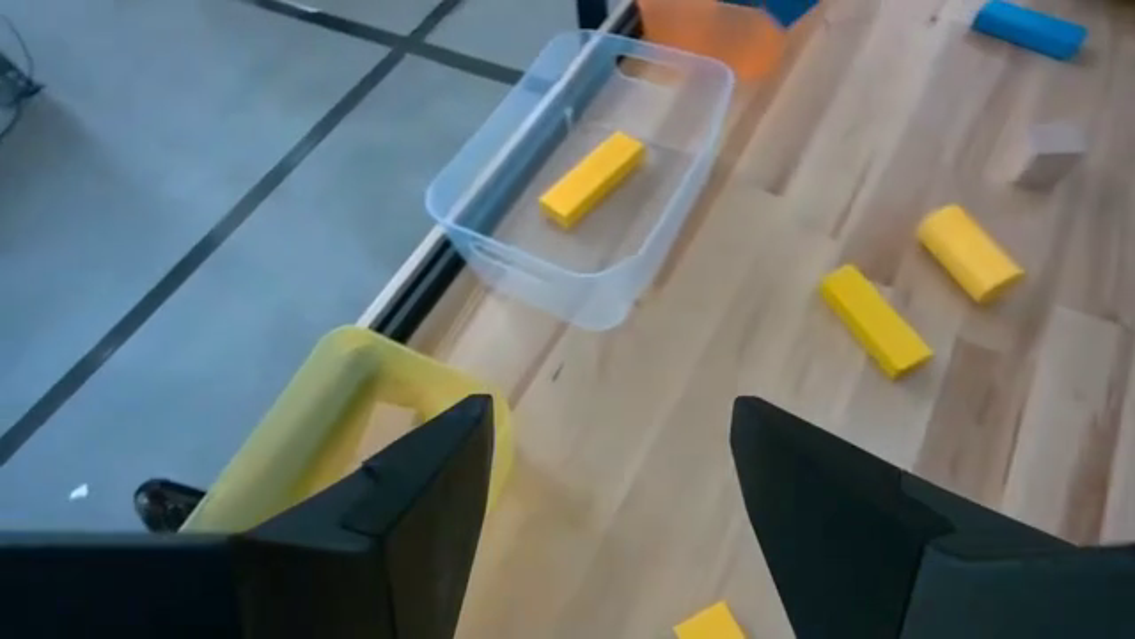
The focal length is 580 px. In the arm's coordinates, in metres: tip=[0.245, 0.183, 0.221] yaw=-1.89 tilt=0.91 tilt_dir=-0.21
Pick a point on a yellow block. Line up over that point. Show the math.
Yellow block: at (967, 251)
Going straight down, the gripper lands at: (655, 586)
Error right in the picture: about 0.209 m
Error up in the picture: about 0.183 m
Picture right, in the arm's axes = (cos(yaw), sin(yaw)) = (cos(-1.89), sin(-1.89)) = (-0.314, -0.949)
Picture up, in the arm's axes = (-sin(yaw), cos(yaw)) = (0.949, -0.314)
Move = error right * picture right + error up * picture up = 0.209 * (-0.314, -0.949) + 0.183 * (0.949, -0.314) = (0.108, -0.256) m
Target = tip + move = (0.245, 0.183) + (0.108, -0.256) = (0.353, -0.073) m
Distance to move = sqrt(0.108^2 + (-0.256)^2) = 0.278 m
Lined up to begin with (within 0.02 m)? 0.278 >= 0.02, so no
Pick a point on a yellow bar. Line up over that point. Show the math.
Yellow bar: at (570, 201)
Going straight down, the gripper lands at: (655, 586)
Error right in the picture: about -0.042 m
Error up in the picture: about 0.260 m
Picture right, in the arm's axes = (cos(yaw), sin(yaw)) = (cos(-1.89), sin(-1.89)) = (-0.314, -0.949)
Picture up, in the arm's axes = (-sin(yaw), cos(yaw)) = (0.949, -0.314)
Move = error right * picture right + error up * picture up = -0.042 * (-0.314, -0.949) + 0.260 * (0.949, -0.314) = (0.260, -0.042) m
Target = tip + move = (0.245, 0.183) + (0.260, -0.042) = (0.505, 0.141) m
Distance to move = sqrt(0.260^2 + (-0.042)^2) = 0.263 m
Lined up to begin with (within 0.02 m)? 0.263 >= 0.02, so no
